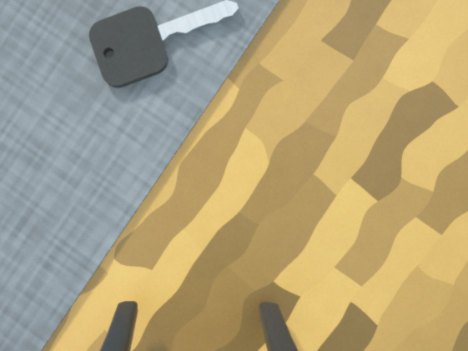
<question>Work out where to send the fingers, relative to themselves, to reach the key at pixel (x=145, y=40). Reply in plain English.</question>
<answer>Using the gripper's own axes, the move from the fingertips to the key at pixel (x=145, y=40) is 0.7in left, 3.4in up and 1.5in forward.</answer>
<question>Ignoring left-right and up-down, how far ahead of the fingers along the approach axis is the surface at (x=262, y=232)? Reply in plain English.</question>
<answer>The approach-axis offset between the TCP and the surface at (x=262, y=232) is 0.5in.</answer>
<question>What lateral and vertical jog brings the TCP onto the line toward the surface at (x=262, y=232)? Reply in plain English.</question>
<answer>You point straight at the surface at (x=262, y=232) after moving 0.9in right and 0.9in up.</answer>
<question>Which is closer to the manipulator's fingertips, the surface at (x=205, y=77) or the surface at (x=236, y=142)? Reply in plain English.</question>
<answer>Among the surface at (x=205, y=77) and the surface at (x=236, y=142), the end effector's fingertips are closer to the surface at (x=236, y=142).</answer>
